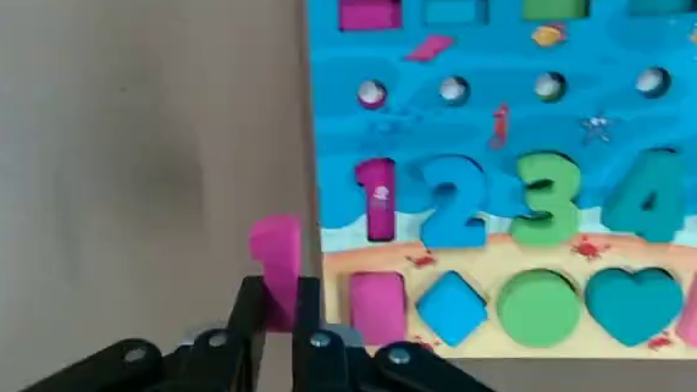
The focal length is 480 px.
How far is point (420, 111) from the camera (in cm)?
19.2
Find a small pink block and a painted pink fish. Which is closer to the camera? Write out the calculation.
Small pink block: pixel (377, 294), depth ≈ 20.8 cm
Painted pink fish: pixel (435, 44), depth ≈ 18.6 cm
Depths: 18.6 < 20.8
Closer: painted pink fish
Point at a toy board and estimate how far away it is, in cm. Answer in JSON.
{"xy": [505, 90], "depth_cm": 18.7}
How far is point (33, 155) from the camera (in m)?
0.218
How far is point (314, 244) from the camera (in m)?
0.216
